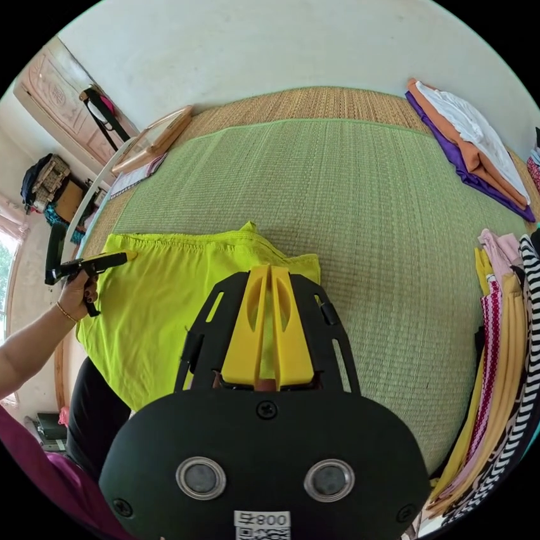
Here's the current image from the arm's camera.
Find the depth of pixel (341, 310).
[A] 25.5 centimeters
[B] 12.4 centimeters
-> [A] 25.5 centimeters
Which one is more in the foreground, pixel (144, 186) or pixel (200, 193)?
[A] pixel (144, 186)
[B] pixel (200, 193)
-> [B] pixel (200, 193)
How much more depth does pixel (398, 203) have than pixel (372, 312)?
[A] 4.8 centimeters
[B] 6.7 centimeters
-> [A] 4.8 centimeters
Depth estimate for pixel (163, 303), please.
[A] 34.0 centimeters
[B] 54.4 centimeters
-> [A] 34.0 centimeters
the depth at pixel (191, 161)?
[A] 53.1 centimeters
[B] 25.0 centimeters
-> [A] 53.1 centimeters
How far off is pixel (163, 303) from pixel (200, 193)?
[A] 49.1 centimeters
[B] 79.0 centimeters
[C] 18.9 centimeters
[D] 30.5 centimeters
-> [D] 30.5 centimeters
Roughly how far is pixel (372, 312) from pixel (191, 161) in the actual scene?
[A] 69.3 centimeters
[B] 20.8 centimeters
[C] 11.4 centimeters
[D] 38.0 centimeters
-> [A] 69.3 centimeters
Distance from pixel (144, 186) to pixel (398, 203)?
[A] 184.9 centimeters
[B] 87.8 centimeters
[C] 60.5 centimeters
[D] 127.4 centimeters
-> [B] 87.8 centimeters
